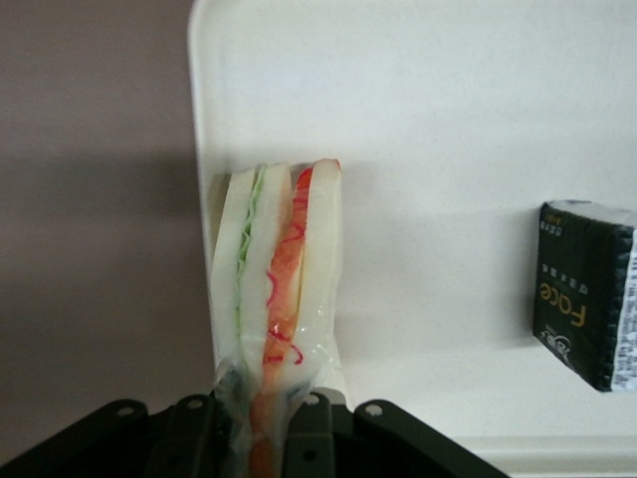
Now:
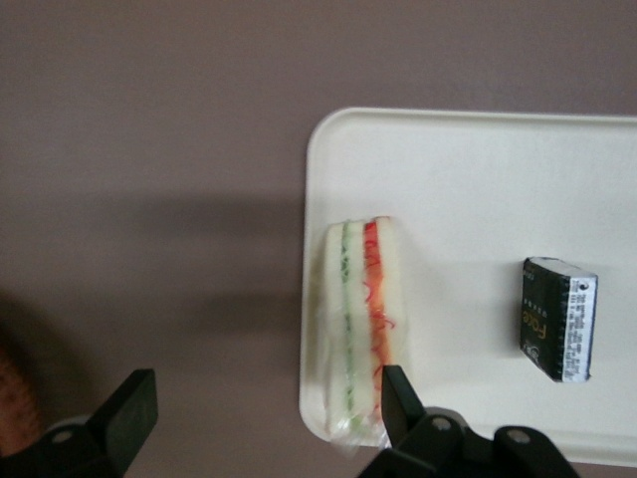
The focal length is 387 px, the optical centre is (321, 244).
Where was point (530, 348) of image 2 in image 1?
[553, 337]
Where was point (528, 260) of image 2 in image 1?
[546, 206]
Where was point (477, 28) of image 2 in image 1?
out of view
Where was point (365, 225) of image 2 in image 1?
[297, 164]
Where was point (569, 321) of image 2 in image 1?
[628, 299]
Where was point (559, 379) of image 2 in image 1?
[606, 387]
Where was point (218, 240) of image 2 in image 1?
[66, 202]
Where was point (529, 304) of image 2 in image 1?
[551, 272]
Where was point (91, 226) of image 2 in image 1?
out of view
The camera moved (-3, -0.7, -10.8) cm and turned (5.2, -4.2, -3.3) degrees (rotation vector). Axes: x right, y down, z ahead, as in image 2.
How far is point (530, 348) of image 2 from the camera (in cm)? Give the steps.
In image 1: (553, 337)
Lens distortion: small
Corrected for the turn = (553, 337) rotated by (-5.2, 4.2, 3.3) degrees = (594, 396)
Parallax in x = 594 − 530 = 64 px
Pixels from centre = 594 − 321 = 273 px
Depth = (focal length × move right − pixels from centre × move ahead) / parallax = (387 × (-3) − 273 × (-10.8)) / 64 = (-1161 − (-2948.4)) / 64 = 1787.4 / 64 = 27.9 cm
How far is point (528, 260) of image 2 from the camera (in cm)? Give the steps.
In image 1: (546, 206)
Lens distortion: small
Corrected for the turn = (546, 206) rotated by (-5.2, 4.2, 3.3) degrees = (586, 255)
Parallax in x = 586 − 528 = 58 px
Pixels from centre = 586 − 321 = 265 px
Depth = (focal length × move right − pixels from centre × move ahead) / parallax = (387 × (-3) − 265 × (-10.8)) / 58 = (-1161 − (-2862)) / 58 = 1701 / 58 = 29.3 cm
